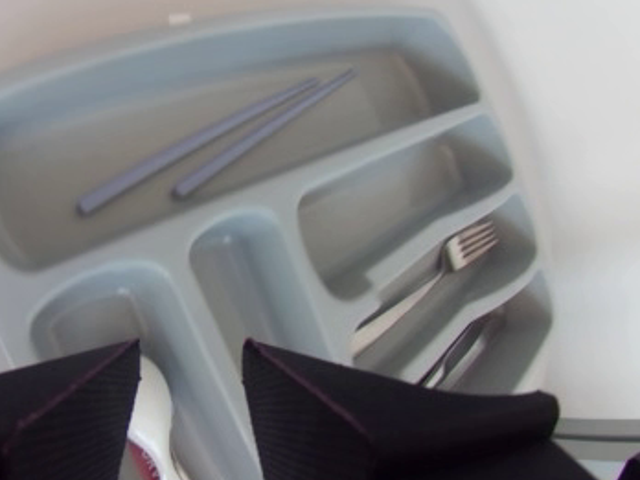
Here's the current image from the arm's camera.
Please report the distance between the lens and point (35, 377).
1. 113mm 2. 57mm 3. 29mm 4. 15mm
2. 57mm
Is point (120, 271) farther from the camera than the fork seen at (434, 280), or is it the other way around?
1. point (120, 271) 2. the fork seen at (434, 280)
2. the fork seen at (434, 280)
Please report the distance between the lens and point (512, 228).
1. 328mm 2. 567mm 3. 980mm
1. 328mm
